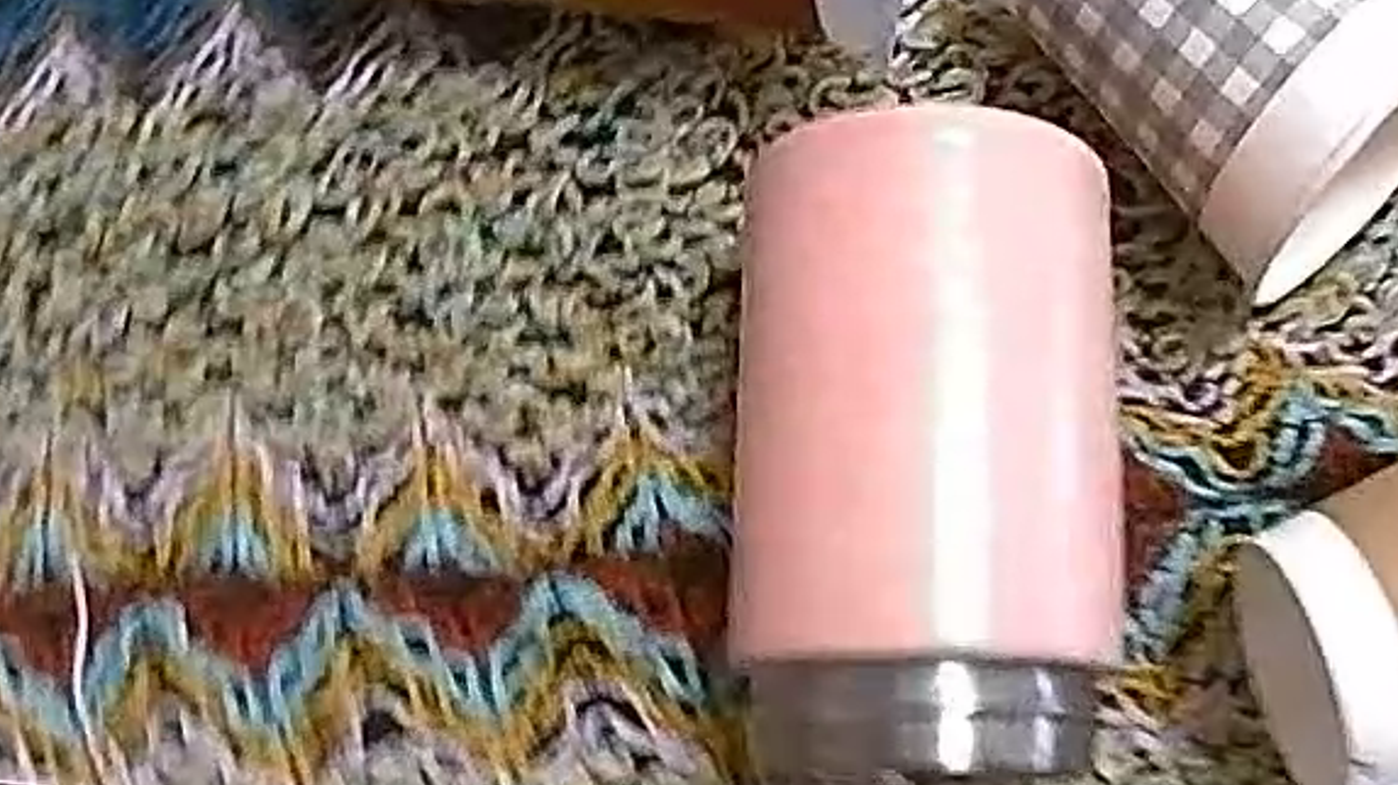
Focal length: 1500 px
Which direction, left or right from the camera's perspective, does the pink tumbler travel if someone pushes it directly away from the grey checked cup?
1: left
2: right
1

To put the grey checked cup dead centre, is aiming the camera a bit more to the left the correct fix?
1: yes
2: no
2

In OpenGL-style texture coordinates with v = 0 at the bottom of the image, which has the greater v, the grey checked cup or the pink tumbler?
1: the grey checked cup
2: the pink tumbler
1

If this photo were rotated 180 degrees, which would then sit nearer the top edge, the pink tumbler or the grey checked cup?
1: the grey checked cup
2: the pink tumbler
2

